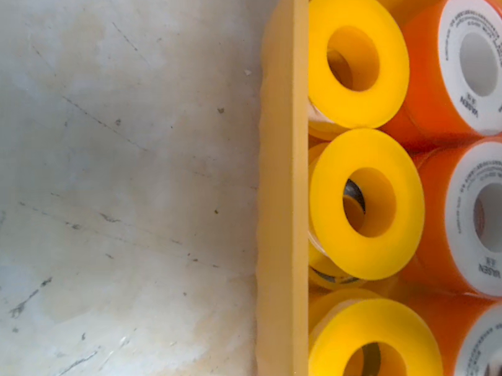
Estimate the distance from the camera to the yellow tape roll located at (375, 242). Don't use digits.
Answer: Sixteen centimetres.
